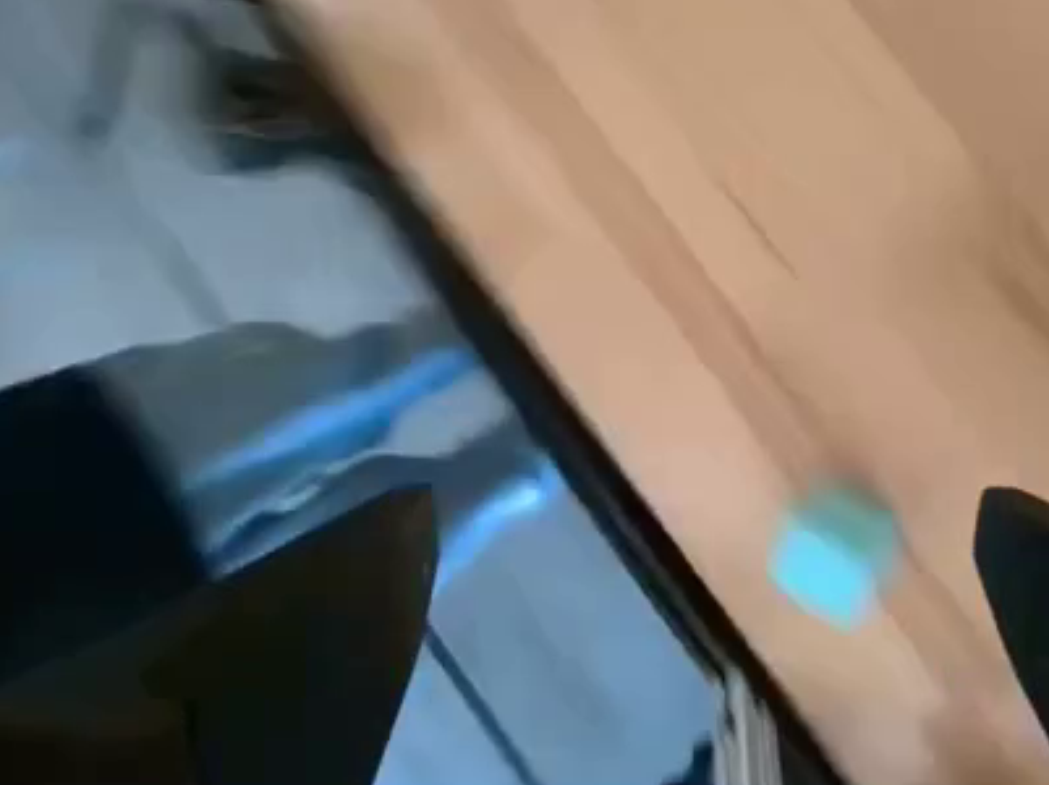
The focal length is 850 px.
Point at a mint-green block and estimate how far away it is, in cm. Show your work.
Location: (841, 545)
Edges: (783, 525), (883, 576)
Span in the image = sqrt((883 - 783)^2 + (576 - 525)^2) = 112 px
Real span ≈ 4.1 cm
Distance = focal length * real span / span in the image = 850 * 4.1 / 112 = 31.1 cm
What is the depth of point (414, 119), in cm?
38.1
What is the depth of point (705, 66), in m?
0.287
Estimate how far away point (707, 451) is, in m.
0.337
